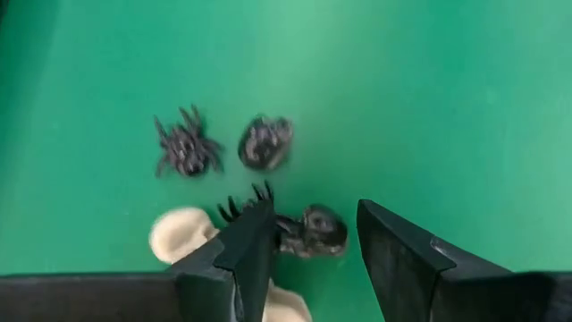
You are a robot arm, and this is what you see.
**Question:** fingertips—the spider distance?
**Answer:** 55 mm

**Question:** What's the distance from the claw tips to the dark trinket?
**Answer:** 8 mm

